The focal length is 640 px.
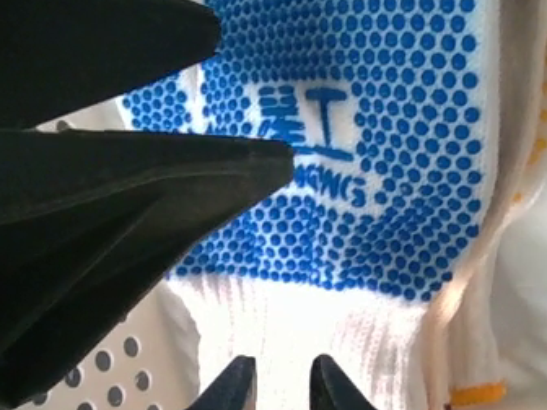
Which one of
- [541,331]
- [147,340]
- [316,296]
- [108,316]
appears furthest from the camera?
[147,340]

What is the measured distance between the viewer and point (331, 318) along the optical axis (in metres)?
0.174

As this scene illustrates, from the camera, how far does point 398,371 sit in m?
0.165

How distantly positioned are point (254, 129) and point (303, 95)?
2.3 centimetres

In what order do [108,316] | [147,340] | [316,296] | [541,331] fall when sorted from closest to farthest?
[108,316] → [316,296] → [541,331] → [147,340]

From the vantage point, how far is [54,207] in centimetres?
9.5

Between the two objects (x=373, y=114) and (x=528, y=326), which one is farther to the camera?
(x=528, y=326)

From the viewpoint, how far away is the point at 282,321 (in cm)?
18.2

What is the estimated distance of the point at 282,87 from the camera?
174 mm

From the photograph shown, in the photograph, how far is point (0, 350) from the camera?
11.3 cm

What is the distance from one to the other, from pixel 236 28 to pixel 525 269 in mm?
114

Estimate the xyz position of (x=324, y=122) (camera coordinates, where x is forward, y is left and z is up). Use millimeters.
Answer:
(161, -13, 20)

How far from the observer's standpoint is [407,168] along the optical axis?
14.4 cm

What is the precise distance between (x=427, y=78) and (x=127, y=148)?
2.53 inches

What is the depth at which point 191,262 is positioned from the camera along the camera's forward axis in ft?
0.655

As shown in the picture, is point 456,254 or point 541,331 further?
point 541,331

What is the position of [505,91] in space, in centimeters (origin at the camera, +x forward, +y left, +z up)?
(14.4, -5.2, 2.5)

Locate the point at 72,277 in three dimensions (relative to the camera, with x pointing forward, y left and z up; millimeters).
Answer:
(116, 36, -13)

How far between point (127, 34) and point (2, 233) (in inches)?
2.25

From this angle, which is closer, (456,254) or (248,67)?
(456,254)

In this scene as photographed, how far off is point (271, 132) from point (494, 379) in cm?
10.0

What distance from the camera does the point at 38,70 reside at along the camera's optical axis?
142 mm

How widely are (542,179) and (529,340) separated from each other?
0.057 meters
